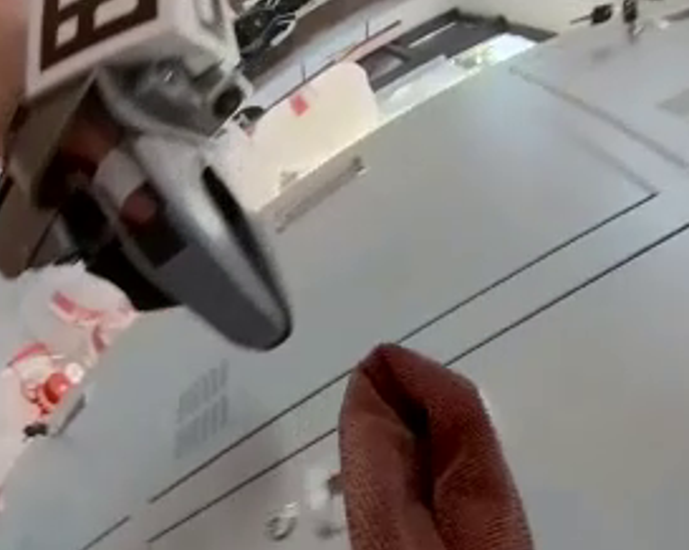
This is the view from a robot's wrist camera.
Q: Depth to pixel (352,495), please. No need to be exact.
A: The z-distance from the camera to pixel (352,495) is 9 centimetres.
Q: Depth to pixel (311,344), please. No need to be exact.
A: The z-distance from the camera to pixel (311,344) is 26 centimetres.
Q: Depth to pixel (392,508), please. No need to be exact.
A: The z-distance from the camera to pixel (392,508) is 9 centimetres.
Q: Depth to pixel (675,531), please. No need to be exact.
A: The z-distance from the camera to pixel (675,531) is 8 centimetres.
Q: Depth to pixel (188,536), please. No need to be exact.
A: The z-distance from the camera to pixel (188,536) is 23 centimetres.
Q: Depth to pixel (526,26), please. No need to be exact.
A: The z-distance from the camera to pixel (526,26) is 239 centimetres.
